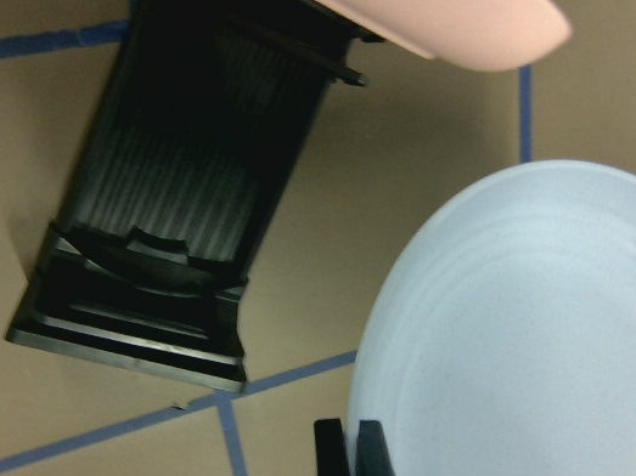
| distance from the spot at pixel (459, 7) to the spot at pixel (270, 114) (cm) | 16.5 |
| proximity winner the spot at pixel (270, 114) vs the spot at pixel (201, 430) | spot at pixel (270, 114) |
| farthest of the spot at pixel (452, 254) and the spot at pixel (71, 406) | spot at pixel (71, 406) |
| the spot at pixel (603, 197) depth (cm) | 22.4 |
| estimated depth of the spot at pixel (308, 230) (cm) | 36.3 |
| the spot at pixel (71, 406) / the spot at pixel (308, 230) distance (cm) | 18.3 |
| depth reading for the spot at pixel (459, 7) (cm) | 16.5 |
